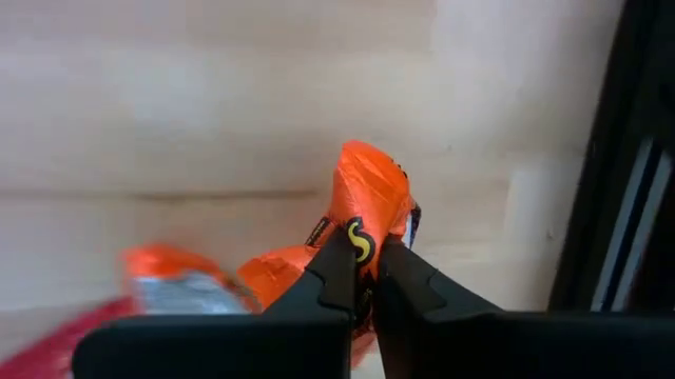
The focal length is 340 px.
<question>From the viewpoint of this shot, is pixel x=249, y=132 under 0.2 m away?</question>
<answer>Yes.</answer>
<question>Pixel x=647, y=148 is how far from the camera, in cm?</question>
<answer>Approximately 13.6 cm.</answer>
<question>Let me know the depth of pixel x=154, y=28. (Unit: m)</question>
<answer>Approximately 0.104 m.</answer>
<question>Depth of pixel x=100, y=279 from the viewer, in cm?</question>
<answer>Approximately 12.4 cm.</answer>
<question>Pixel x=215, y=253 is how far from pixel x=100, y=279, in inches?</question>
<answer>Approximately 1.6 in.</answer>
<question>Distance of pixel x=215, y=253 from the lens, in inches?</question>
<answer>Approximately 5.1 in.</answer>
